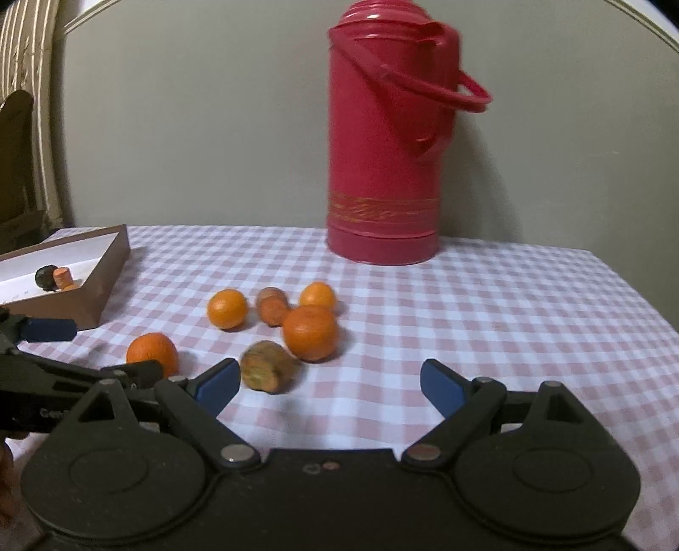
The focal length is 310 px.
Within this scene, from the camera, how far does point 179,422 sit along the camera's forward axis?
0.214 ft

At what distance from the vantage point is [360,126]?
31.2cm

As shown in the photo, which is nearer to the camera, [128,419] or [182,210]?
[128,419]

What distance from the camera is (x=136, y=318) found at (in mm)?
266

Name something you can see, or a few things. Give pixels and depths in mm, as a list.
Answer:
- grey-green wall [192, 114]: 463 mm
- smallest orange [318, 296]: 263 mm
- swing handle [422, 86]: 231 mm
- larger smooth orange [310, 332]: 211 mm

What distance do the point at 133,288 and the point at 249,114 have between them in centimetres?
33.0

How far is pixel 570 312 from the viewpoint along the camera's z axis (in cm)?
27.6

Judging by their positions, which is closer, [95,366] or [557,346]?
[95,366]

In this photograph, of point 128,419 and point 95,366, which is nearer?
point 128,419

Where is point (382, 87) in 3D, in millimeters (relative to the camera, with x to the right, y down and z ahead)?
(52, -206, 276)

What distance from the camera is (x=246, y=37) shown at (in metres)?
0.388

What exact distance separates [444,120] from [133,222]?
625 millimetres

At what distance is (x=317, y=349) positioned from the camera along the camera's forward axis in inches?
8.36

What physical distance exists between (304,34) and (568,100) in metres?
0.446

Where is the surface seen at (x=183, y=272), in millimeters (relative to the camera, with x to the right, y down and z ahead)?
(-178, -18, 354)

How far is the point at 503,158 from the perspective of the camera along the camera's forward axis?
1.379ft

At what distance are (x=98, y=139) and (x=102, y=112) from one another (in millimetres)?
63

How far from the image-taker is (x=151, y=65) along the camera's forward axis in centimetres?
41.9
